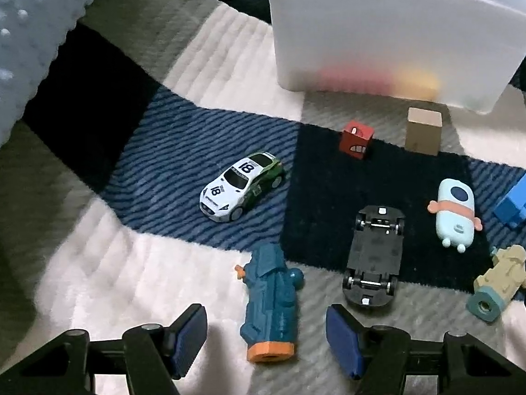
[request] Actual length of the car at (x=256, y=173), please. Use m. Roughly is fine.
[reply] I'd say 0.06 meters.
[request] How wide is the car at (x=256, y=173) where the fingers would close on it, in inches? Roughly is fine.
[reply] Around 1 inch across.
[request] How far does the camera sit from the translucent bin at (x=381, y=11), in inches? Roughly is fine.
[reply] The translucent bin at (x=381, y=11) sits about 8 inches away.
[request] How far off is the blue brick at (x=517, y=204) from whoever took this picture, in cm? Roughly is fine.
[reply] Roughly 20 centimeters from the viewpoint.
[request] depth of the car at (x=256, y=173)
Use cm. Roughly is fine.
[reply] About 22 centimeters.
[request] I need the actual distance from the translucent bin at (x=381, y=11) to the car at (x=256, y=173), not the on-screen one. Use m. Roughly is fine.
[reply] Estimated: 0.16 meters.
